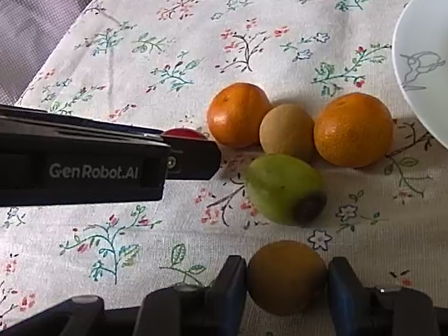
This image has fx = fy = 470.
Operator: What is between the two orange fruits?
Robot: A small, light brown round fruit is between them.
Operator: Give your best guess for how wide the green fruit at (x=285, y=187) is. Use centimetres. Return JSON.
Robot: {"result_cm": 3.1}
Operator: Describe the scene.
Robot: Several pieces of fruit sit on a pale cloth with an embroidered floral pattern, including two orange ones, a green one and two brownish round ones. A black gripper reaches in from the left and bottom, with its fingers around one of the brownish round items. Part of a white dish with a grey design shows at the right edge.
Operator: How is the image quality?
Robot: The image is a little soft and grainy, but the main objects are clear enough to make out.
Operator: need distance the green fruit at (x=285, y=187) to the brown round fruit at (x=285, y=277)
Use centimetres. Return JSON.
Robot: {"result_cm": 5.2}
